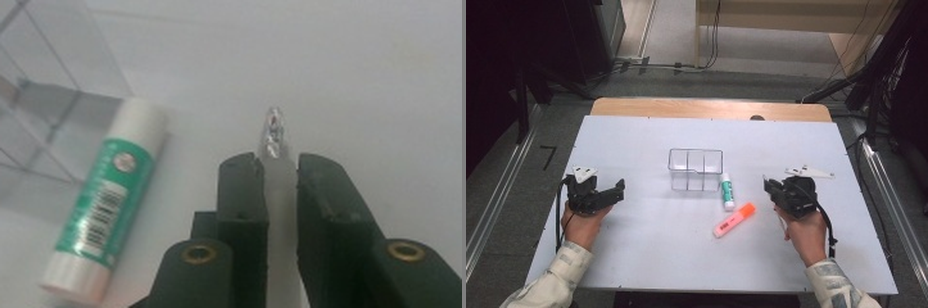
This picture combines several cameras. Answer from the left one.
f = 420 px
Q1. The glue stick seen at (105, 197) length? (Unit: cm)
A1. 9.6 centimetres

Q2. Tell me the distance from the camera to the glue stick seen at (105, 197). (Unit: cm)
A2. 17.8 centimetres

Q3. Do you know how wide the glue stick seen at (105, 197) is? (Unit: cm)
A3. 2.5 centimetres

